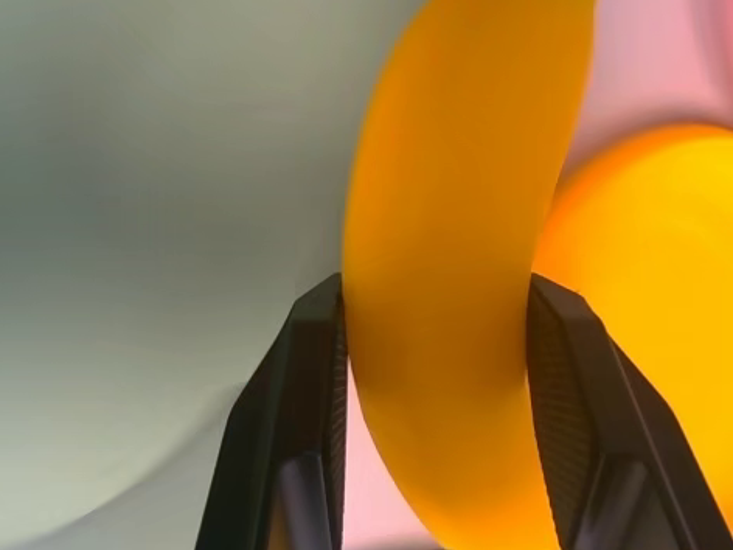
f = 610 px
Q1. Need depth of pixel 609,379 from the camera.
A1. 91 millimeters

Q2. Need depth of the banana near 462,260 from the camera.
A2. 108 millimeters

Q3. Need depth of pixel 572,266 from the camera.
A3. 210 millimeters

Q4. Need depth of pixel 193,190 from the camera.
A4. 168 millimeters

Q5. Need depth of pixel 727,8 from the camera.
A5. 209 millimeters

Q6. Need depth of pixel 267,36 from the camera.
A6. 161 millimeters

